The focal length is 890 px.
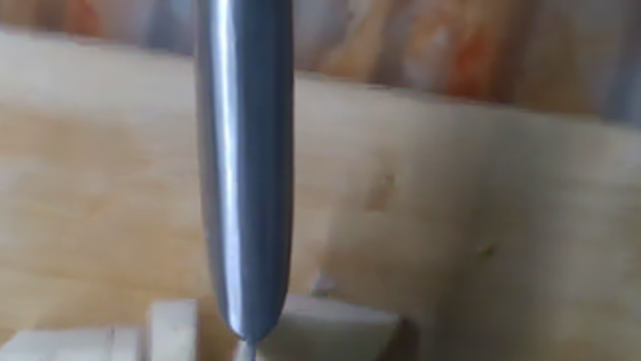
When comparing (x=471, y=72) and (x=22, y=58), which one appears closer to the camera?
(x=22, y=58)

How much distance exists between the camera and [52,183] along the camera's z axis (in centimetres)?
29.4

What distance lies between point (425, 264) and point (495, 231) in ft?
0.08

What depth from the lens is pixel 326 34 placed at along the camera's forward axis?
310mm

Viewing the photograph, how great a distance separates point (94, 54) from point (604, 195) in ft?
0.57

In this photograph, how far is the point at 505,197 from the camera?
297 mm

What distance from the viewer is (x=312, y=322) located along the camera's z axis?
0.30 m

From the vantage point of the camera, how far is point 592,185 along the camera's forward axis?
29.8cm

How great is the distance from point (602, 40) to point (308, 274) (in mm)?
128

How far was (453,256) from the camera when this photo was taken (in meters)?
0.30

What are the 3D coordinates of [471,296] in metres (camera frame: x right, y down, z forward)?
(0.050, 0.038, 0.299)

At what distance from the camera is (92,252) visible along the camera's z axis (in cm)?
29.5

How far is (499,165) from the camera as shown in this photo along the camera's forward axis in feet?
0.97

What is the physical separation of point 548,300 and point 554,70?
7.8 centimetres

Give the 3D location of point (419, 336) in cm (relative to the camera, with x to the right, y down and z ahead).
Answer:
(3.3, 5.2, 29.9)

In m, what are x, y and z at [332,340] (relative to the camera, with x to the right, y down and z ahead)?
(0.004, 0.053, 0.297)

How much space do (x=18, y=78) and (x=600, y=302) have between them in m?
0.20

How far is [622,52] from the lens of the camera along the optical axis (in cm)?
31.3
